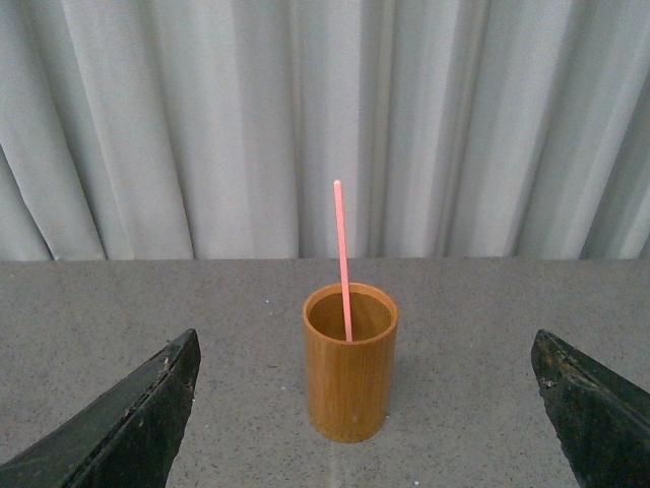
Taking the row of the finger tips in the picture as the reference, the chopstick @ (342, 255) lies above it.
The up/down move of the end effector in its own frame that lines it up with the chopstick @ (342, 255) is 5 inches down.
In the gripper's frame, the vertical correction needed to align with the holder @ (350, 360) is 7 inches down.
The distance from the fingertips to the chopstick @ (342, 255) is 11 inches.
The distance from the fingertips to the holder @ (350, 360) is 9 inches.
